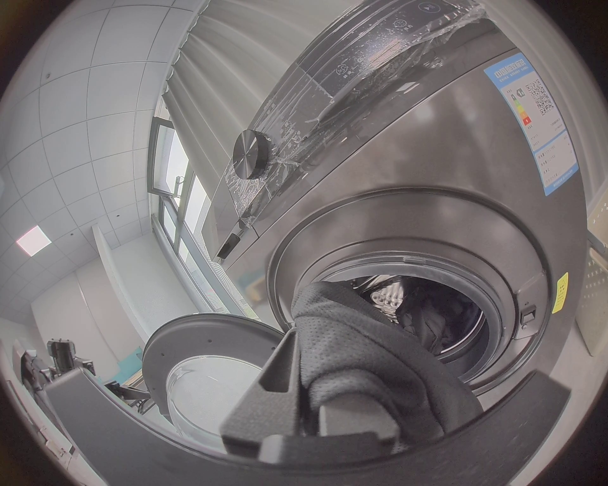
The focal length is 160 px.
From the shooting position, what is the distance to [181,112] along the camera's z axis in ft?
3.217

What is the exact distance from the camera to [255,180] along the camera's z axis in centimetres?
19.0

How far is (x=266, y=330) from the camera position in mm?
306

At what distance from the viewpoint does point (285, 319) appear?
33.3cm

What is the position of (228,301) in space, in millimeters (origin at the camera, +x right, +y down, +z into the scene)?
(-1203, 939, 2345)

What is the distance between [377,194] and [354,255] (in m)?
0.076

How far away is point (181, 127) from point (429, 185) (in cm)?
180.3

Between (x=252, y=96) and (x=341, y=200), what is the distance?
36.73 inches

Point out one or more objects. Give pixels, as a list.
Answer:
- cloth (373,360)

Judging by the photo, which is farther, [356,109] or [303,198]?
[303,198]

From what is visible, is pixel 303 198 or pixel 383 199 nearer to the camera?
pixel 383 199

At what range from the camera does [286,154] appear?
5.98 inches

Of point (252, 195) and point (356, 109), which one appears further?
point (252, 195)

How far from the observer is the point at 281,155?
0.512ft

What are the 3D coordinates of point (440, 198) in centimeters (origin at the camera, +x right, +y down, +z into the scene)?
(11.2, -3.6, 10.9)

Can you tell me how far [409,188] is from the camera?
0.391 feet

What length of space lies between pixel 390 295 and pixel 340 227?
17.56 inches

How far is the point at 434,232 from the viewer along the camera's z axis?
4.96 inches
